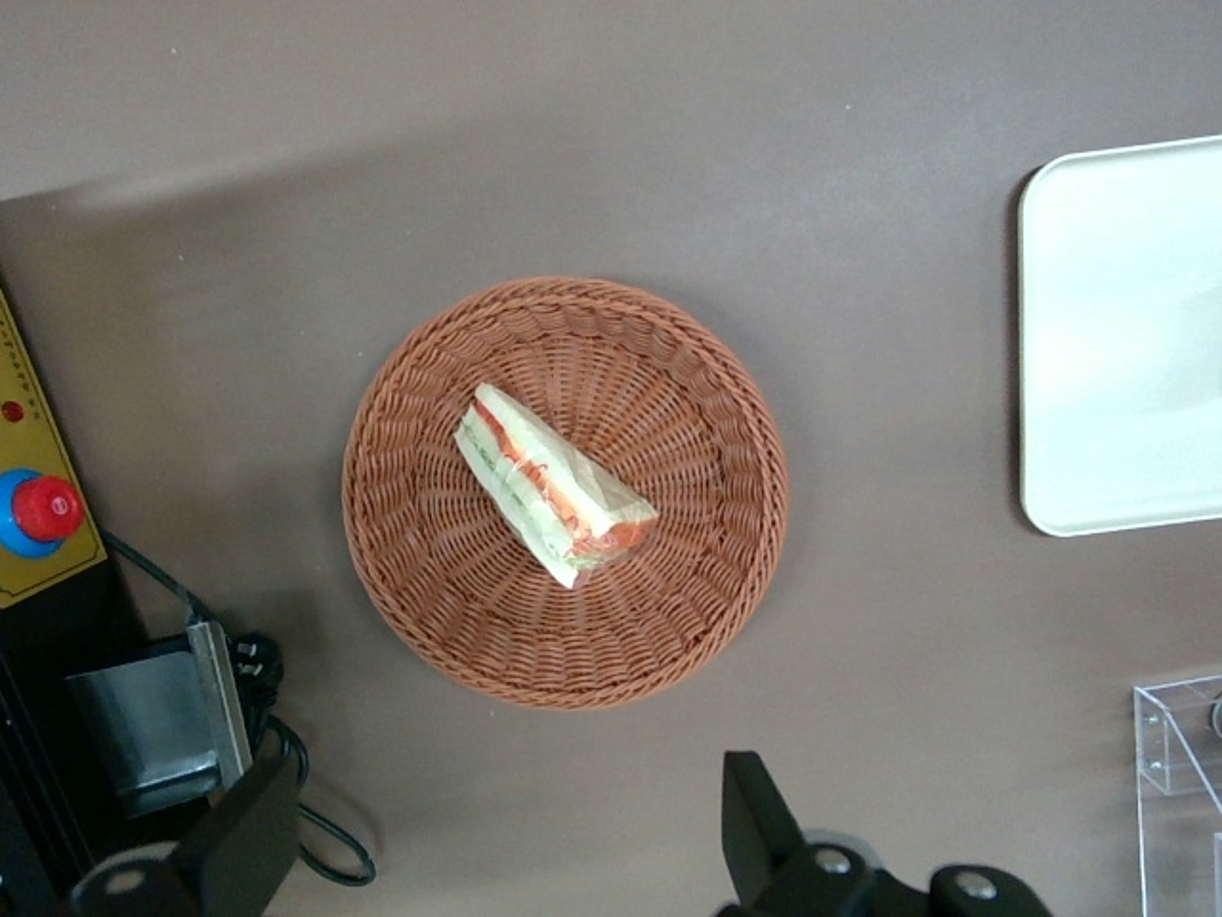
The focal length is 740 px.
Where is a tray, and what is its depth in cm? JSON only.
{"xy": [1127, 344], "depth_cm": 51.9}
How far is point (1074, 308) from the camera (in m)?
0.514
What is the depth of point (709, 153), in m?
0.496
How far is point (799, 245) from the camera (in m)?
0.508
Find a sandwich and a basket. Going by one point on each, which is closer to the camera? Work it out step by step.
Sandwich: pixel (550, 488), depth ≈ 43.4 cm
Basket: pixel (401, 574), depth ≈ 51.6 cm
Depths: 43.4 < 51.6
Closer to the camera: sandwich
